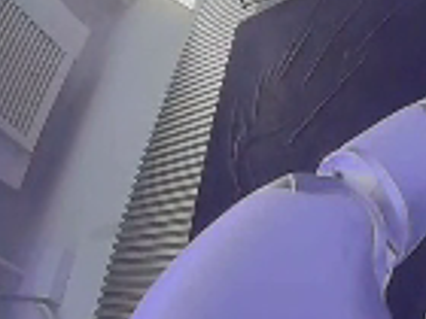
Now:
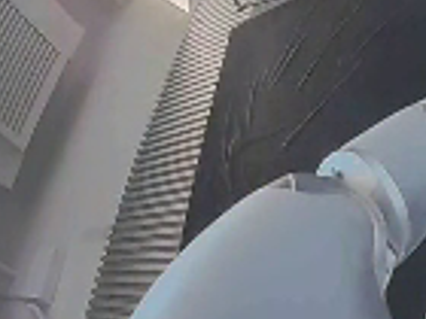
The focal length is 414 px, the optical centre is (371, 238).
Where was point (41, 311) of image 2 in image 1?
[50, 310]
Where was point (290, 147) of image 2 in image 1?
[296, 143]
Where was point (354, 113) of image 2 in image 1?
[360, 107]
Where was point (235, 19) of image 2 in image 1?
[239, 16]
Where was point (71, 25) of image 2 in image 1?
[76, 26]
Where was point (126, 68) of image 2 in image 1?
[132, 66]
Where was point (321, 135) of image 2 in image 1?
[326, 130]
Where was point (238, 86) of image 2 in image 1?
[244, 82]
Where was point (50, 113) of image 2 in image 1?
[57, 114]
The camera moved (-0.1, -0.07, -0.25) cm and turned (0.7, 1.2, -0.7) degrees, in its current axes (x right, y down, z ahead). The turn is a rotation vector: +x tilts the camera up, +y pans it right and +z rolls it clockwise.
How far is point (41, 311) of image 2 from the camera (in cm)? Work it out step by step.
In image 1: (50, 310)
Lens distortion: too large to triangulate
Depth ≈ 127.0 cm
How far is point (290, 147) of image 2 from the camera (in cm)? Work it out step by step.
In image 1: (296, 143)
Lens distortion: too large to triangulate
Depth ≈ 103.9 cm
